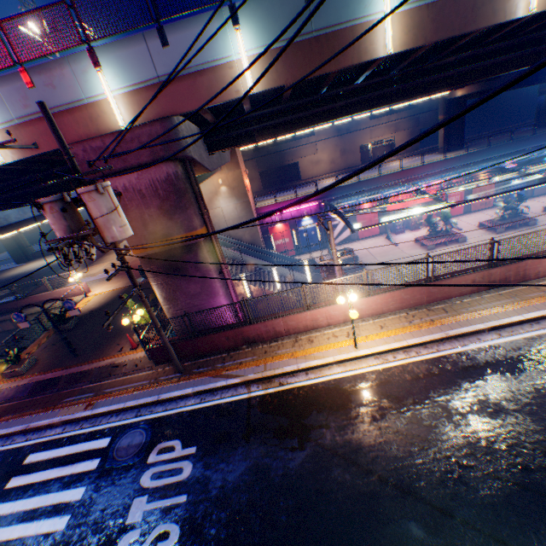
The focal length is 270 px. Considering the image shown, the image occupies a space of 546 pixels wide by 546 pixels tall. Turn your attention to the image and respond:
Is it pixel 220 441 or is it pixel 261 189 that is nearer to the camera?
pixel 220 441

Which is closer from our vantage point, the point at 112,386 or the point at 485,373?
the point at 485,373

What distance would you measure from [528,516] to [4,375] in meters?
20.6

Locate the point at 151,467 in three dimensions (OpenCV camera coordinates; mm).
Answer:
(-3712, 5926, 8336)

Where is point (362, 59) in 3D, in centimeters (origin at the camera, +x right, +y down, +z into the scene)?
(320, -768, 980)

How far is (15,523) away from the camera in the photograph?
7.82m

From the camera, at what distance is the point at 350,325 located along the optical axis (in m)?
11.6

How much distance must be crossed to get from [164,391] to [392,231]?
31.9 metres

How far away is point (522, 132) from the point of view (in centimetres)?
3944

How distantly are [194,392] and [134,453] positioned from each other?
8.22 feet

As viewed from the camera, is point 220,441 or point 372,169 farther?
point 372,169

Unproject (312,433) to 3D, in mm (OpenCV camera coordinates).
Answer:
(1168, 4736, 8039)

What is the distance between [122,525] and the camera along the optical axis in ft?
23.3

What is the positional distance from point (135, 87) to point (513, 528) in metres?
15.9

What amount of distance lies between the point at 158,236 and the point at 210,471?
8.59 metres

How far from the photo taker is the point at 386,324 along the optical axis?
11.1m

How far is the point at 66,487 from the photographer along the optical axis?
8406 millimetres

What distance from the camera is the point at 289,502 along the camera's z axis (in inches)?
263

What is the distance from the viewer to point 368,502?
20.7ft

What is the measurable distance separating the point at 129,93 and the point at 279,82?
215 inches

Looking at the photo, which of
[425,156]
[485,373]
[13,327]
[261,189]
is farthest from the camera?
[261,189]

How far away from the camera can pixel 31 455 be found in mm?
9805

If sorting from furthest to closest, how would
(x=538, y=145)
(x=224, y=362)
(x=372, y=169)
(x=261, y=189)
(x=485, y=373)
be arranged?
1. (x=261, y=189)
2. (x=372, y=169)
3. (x=538, y=145)
4. (x=224, y=362)
5. (x=485, y=373)
